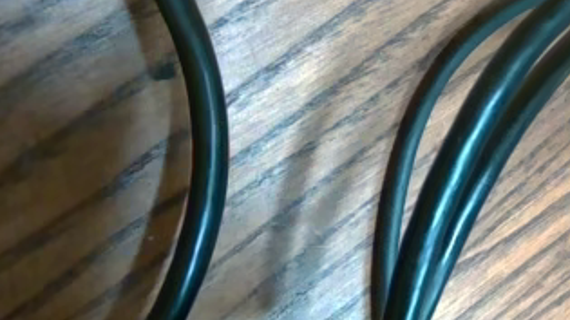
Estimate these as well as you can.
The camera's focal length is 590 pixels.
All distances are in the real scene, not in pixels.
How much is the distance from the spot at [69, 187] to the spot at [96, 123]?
10 mm

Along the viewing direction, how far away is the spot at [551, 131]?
130 mm

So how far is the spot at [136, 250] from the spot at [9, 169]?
22 mm

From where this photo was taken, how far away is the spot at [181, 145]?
101 mm

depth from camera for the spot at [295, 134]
108 mm

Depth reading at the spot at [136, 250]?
101 mm

